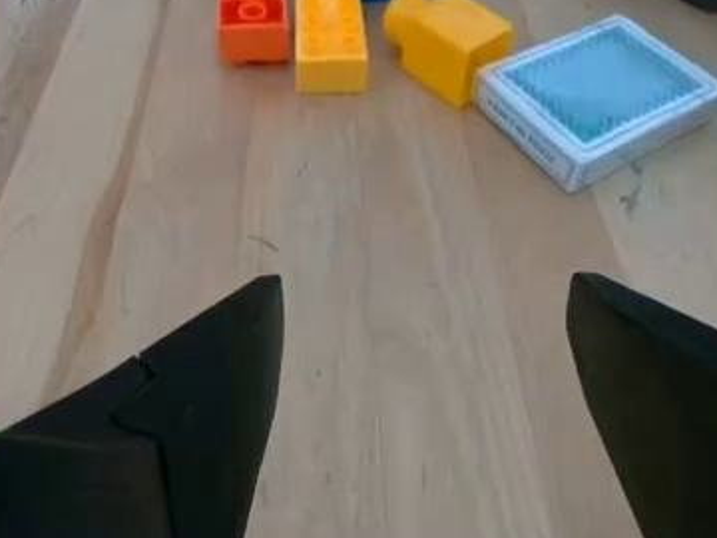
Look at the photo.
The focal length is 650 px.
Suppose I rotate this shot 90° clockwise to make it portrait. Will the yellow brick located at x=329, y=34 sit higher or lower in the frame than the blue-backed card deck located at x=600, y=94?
higher

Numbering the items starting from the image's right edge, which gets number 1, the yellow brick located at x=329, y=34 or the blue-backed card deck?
the blue-backed card deck

